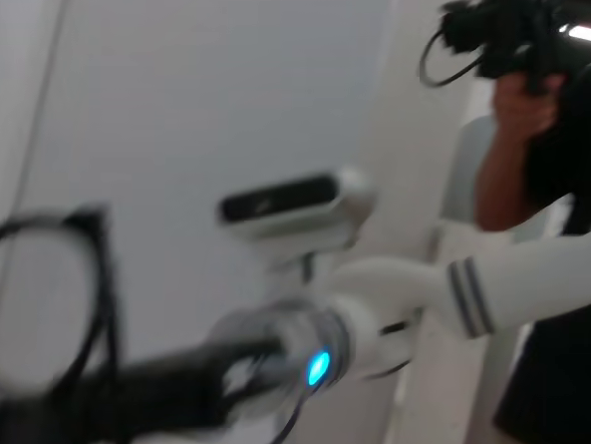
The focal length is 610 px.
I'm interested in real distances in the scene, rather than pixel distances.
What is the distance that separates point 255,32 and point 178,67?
0.316 ft

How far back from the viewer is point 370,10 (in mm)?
683

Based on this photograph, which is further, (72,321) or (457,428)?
(457,428)

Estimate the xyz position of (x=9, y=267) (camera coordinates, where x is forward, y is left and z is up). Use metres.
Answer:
(0.711, 0.335, -0.054)

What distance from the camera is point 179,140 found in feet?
2.31

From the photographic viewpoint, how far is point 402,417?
1399 millimetres

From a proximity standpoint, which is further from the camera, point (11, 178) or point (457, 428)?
point (457, 428)

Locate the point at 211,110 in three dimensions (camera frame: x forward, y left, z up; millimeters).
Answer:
(699, 96, 129)

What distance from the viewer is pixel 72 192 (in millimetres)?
709

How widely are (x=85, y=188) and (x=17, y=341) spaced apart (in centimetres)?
19.9

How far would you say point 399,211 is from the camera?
126.2 centimetres

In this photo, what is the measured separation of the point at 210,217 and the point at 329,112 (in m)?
0.18

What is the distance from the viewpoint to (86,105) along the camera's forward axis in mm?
702

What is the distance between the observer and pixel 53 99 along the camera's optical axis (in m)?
0.70

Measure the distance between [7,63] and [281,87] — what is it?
0.948ft

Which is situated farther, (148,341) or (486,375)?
(486,375)

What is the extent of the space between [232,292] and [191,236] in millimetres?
81

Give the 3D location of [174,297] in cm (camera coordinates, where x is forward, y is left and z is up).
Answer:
(71.4, 14.2, -8.9)

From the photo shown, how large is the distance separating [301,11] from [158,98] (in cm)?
18.9

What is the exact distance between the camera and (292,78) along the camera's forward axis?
27.24 inches

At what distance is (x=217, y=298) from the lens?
2.336 feet
